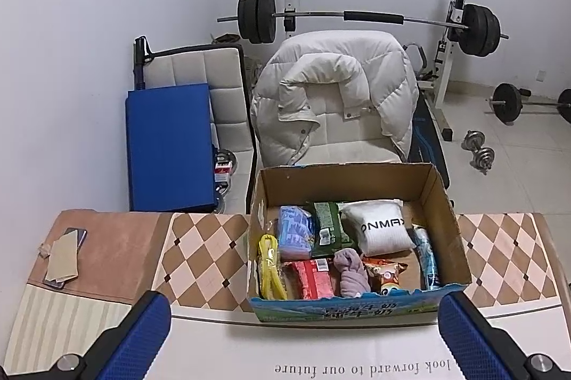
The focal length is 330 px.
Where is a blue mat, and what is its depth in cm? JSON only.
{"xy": [170, 144], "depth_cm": 97.2}
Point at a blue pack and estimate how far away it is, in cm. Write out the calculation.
Position in the image: (294, 232)
Opposite edges: (277, 233), (315, 233)
Size in the image = 315 − 277 = 38 px
Real size ≈ 6.7 cm
Distance = focal length × real size / size in the image = 330 × 6.7 / 38 = 58.2 cm
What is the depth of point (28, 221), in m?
0.534
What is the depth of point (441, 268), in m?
0.521
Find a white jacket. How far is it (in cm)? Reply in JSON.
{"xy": [354, 88], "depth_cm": 102.6}
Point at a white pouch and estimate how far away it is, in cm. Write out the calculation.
Position in the image: (380, 232)
Opposite edges: (347, 231), (404, 224)
Size in the image = √((404 − 347)² + (231 − 224)²) = 57 px
Real size ≈ 10.0 cm
Distance = focal length × real size / size in the image = 330 × 10.0 / 57 = 57.9 cm
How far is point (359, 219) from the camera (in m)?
0.546
